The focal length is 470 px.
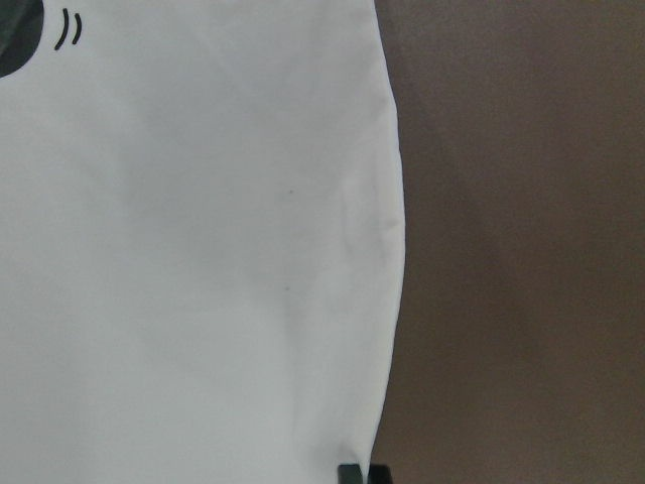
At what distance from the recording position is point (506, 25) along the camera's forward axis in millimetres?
218

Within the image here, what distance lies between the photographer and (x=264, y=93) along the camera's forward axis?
23.1 cm

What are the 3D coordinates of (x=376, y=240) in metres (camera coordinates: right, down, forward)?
(0.025, 0.000, 0.219)

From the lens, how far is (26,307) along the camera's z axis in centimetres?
24.1

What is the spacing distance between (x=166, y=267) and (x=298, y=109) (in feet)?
0.336

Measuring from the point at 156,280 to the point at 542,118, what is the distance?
0.201m

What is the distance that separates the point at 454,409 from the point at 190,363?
0.128 m

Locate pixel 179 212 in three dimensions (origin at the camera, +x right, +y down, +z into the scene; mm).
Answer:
(-72, -14, 233)

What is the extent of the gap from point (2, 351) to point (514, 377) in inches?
10.11

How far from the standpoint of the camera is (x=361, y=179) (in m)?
0.222

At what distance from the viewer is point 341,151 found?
8.85 inches

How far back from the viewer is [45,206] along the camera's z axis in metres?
0.241

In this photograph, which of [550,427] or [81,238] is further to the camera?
[81,238]

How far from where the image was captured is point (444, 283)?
218 mm

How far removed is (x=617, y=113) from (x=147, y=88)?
22.5cm

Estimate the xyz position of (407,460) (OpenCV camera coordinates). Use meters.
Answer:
(0.039, 0.103, 0.218)

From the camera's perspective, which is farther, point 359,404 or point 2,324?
point 2,324

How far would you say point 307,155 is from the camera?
227 millimetres

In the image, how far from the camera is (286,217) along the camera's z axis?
227 mm

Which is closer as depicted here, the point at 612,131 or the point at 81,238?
the point at 612,131

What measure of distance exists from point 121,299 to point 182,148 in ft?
0.270
